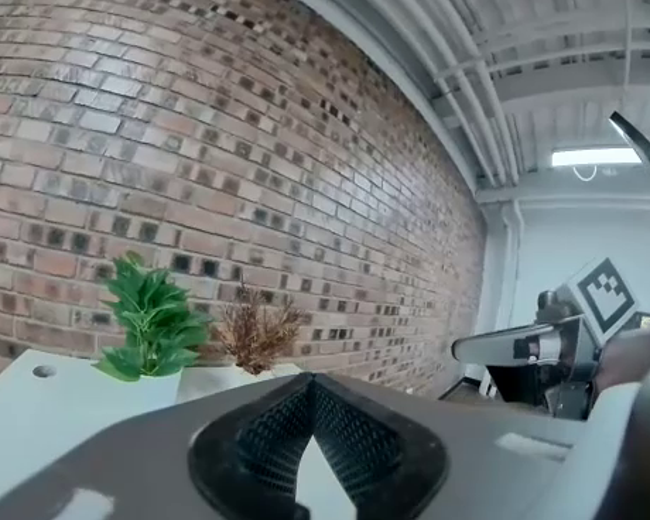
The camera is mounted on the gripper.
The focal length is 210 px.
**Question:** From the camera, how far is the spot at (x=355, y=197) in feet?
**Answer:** Approx. 2.9 feet.

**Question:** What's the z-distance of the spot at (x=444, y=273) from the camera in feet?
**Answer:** Approx. 5.2 feet.

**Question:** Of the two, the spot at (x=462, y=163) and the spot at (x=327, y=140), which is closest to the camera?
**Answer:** The spot at (x=327, y=140).

